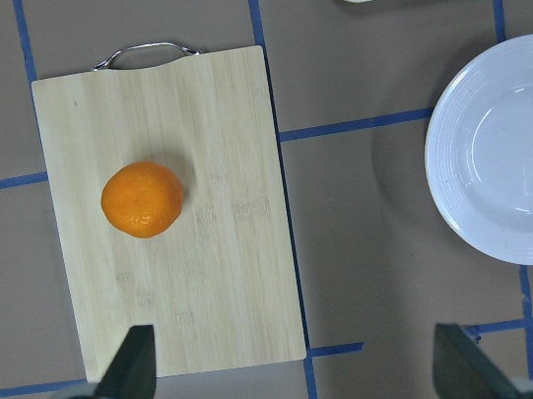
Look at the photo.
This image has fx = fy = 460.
Q1. Imagine arms parked at each side of the frame. Which arm, left or right, would need to stretch less to reach the orange near <144, 195>?
A1. left

Q2. If this photo were printed on thin paper, held up to a light and viewed from the back, on which side would the white round plate near <496, 145> be: left or right?
A2. left

